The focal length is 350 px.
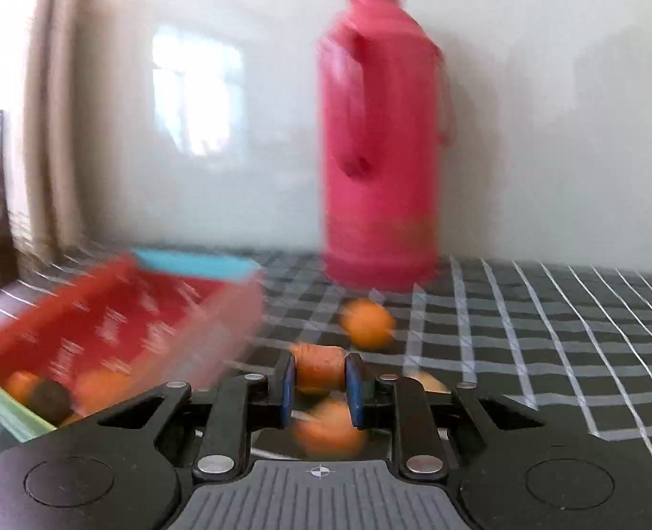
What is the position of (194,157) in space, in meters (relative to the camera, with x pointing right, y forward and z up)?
(-0.231, 0.575, 0.191)

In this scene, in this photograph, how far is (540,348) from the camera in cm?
26.9

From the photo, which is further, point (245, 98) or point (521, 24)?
point (245, 98)

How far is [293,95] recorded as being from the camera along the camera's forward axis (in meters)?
0.500

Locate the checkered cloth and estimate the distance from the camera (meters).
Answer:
[558, 352], 0.259 meters

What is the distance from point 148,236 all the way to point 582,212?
77.8 cm

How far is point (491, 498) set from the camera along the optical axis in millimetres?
43

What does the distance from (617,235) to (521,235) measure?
17.6cm

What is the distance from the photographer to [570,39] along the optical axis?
35.3cm

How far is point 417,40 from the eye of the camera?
0.317m

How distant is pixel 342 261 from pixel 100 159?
597 millimetres

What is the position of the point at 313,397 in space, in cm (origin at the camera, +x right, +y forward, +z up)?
(-0.8, 23.3, -9.1)

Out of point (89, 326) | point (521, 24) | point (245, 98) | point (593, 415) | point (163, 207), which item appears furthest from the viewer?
point (163, 207)

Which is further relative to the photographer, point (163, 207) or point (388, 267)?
point (163, 207)

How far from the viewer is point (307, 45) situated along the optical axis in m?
0.469

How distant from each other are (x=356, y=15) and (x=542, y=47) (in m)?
0.287

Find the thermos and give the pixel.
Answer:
[382,138]

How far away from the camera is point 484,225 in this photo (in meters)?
0.481

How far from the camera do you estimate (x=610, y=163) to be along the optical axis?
1.289ft
